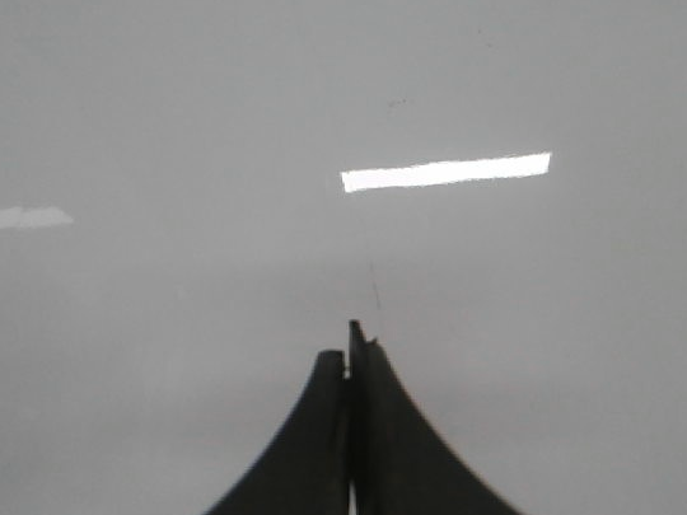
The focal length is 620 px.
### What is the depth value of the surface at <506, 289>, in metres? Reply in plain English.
The depth of the surface at <506, 289> is 0.295 m.

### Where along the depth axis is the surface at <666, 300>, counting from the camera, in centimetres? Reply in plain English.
The range from the camera to the surface at <666, 300> is 28.8 cm.

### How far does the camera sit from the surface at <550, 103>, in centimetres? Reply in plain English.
Seen from the camera, the surface at <550, 103> lies at a depth of 29.6 cm.

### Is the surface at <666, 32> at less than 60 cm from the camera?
yes

